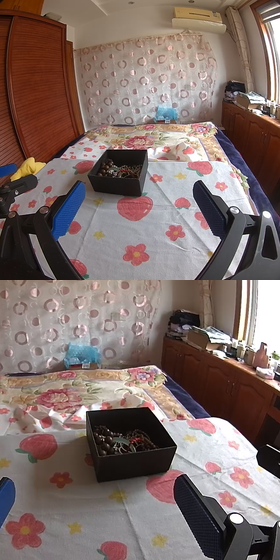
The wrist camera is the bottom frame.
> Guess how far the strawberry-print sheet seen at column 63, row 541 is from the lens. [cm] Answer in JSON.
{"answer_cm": 20.0}
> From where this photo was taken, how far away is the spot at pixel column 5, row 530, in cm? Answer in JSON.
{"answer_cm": 18.5}
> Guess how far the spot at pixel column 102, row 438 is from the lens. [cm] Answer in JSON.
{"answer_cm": 32.4}
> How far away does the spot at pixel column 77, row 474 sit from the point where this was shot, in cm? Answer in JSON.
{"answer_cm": 30.0}
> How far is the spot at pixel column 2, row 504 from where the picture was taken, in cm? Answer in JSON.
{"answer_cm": 7.7}
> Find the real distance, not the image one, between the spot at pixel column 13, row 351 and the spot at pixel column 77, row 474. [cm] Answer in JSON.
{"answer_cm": 196.1}
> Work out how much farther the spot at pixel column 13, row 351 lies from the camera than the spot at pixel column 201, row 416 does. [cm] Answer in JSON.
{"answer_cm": 53.5}
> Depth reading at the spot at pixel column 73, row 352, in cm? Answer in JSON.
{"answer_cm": 193.3}
